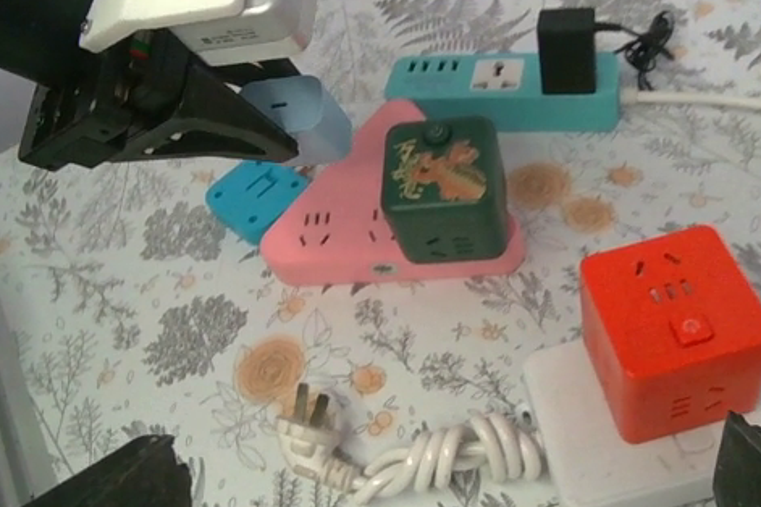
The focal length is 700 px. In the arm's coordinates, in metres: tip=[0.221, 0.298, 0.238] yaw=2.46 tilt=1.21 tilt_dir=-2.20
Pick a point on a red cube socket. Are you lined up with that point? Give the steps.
Red cube socket: at (679, 326)
Spot straight below the gripper: below the picture
Gap right in the picture ≈ 0.061 m
Gap up in the picture ≈ 0.112 m
Picture right, in the arm's axes = (cos(yaw), sin(yaw)) = (cos(2.46), sin(2.46)) = (-0.777, 0.630)
Picture up, in the arm's axes = (-sin(yaw), cos(yaw)) = (-0.630, -0.777)
Move = gap right × picture right + gap up × picture up = 0.061 × (-0.777, 0.630) + 0.112 × (-0.630, -0.777) = (-0.118, -0.049) m
Goal = tip + move = (0.221, 0.298) + (-0.118, -0.049) = (0.103, 0.249) m
Distance to move = √((-0.118)² + (-0.049)²) = 0.128 m
Lined up (within 0.02 m)? 0.128 ≥ 0.02, so no
